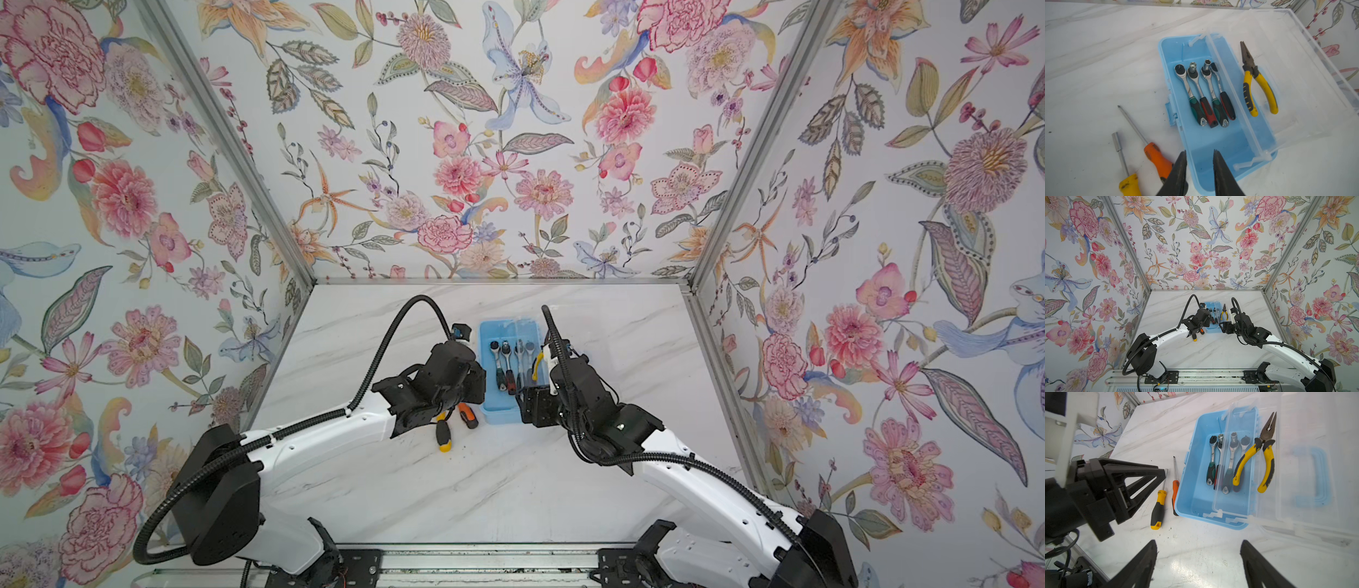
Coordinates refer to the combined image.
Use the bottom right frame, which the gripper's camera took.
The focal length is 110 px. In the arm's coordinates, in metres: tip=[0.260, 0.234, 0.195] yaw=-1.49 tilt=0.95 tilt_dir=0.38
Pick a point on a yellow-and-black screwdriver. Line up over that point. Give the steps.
Yellow-and-black screwdriver: at (1158, 503)
Spot straight below the gripper: (1227, 540)
Offset right in the picture ≈ -0.184 m
Offset up in the picture ≈ 0.092 m
Picture right, in the arm's axes = (cos(yaw), sin(yaw)) = (cos(-1.49), sin(-1.49)) = (0.081, -0.997)
Picture up, in the arm's axes = (-sin(yaw), cos(yaw)) = (0.997, 0.081)
Move = offset right × picture right + offset up × picture up = -0.184 × (0.081, -0.997) + 0.092 × (0.997, 0.081) = (0.077, 0.191) m
Target = tip + move = (0.260, 0.234) + (0.077, 0.191) = (0.337, 0.425) m
Length of the move = √(0.077² + 0.191²) = 0.206 m
Already lined up (within 0.02 m)? 0.206 ≥ 0.02, so no
